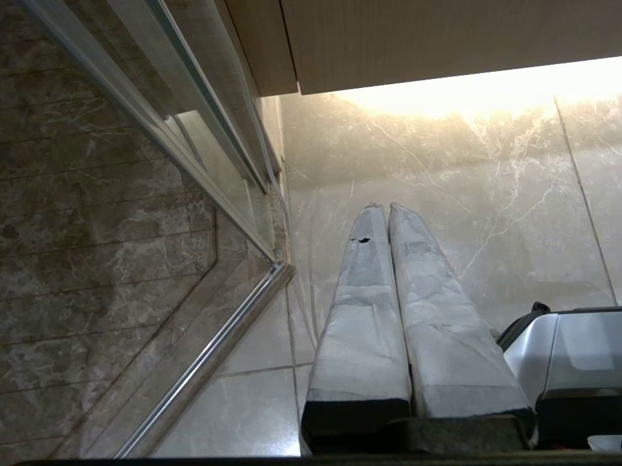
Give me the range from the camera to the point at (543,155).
30.2 in from the camera.
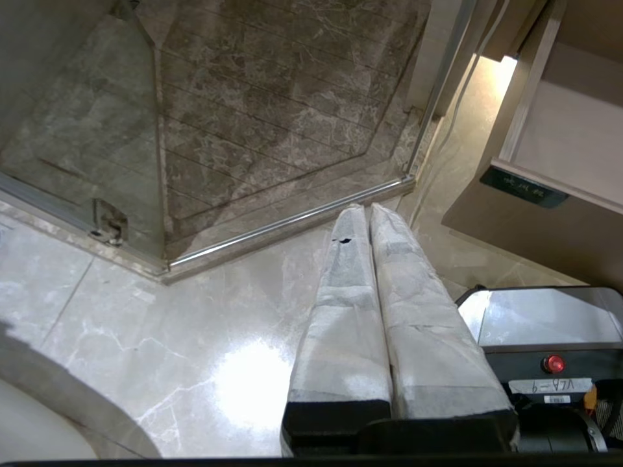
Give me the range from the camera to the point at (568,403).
23.0 in from the camera.
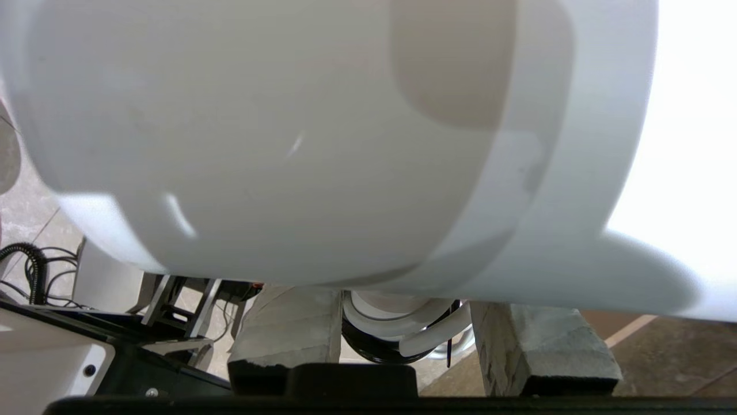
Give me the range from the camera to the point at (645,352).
28.1 in from the camera.
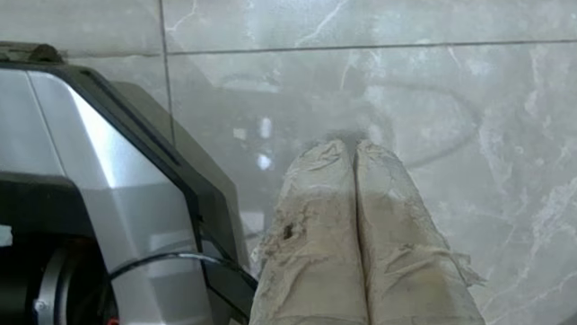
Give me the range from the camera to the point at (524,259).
28.2 in from the camera.
